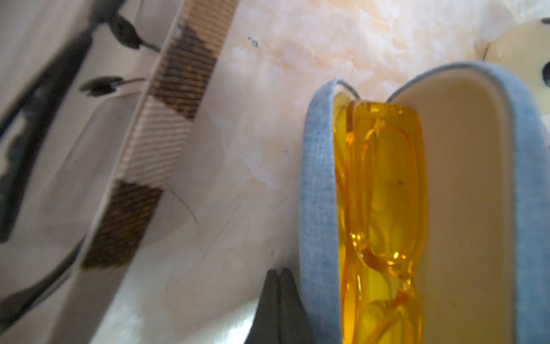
(1) Based on this photo, what's the distance between point (214, 240) and point (219, 188), in cm? A rough figure will do.
Solution: 2 cm
(2) Based on this photo, what's the distance between point (189, 291) and point (178, 48), in cm? A rough figure will do.
Solution: 9 cm
(3) Based on this photo, what's the distance between point (447, 24) and point (326, 78), in cm? A rough figure will do.
Solution: 12 cm
